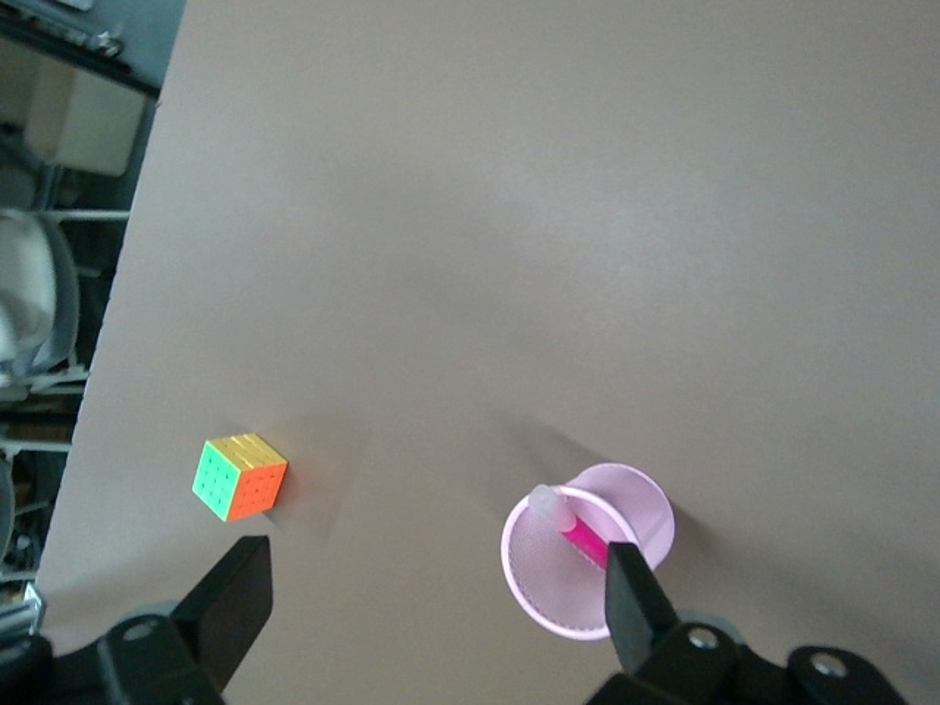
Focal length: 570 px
Give the pixel coordinates of the colour cube.
Answer:
x=240, y=476
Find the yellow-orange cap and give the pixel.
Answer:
This photo doesn't show any yellow-orange cap.
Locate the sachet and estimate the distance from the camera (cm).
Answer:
I don't see the sachet anywhere in the frame.
Find the pink cup and give the pixel.
Answer:
x=623, y=492
